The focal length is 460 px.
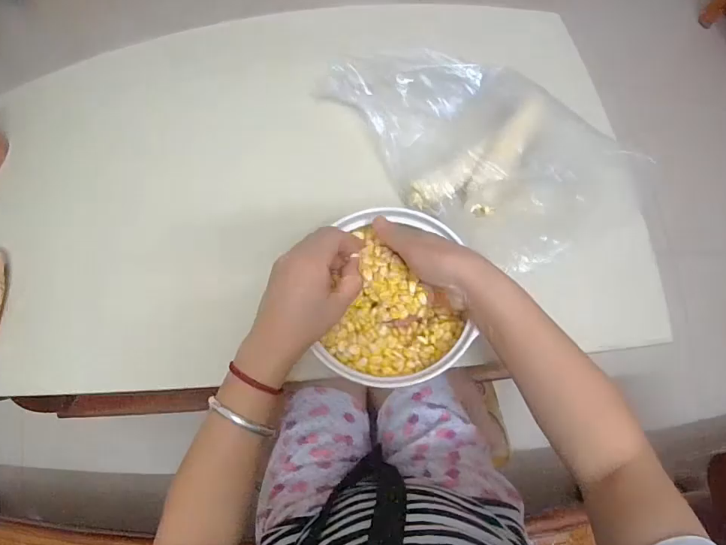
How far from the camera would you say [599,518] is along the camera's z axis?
0.286m

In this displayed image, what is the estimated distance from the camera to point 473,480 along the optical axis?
47.8cm

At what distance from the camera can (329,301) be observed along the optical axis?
0.374 meters

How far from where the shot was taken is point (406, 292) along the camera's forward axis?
1.417ft

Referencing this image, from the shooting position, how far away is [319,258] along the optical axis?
369mm

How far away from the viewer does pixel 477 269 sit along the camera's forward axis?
384 millimetres

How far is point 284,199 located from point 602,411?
44.2 centimetres

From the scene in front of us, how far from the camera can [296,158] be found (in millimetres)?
597

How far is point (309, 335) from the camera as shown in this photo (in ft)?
1.210

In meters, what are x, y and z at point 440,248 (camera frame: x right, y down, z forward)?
(0.068, -0.021, 0.400)

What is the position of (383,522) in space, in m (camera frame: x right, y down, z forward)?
(0.018, 0.211, 0.350)

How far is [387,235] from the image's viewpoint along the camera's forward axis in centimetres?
41.8

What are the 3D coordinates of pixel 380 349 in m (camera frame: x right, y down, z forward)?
(0.016, 0.072, 0.428)
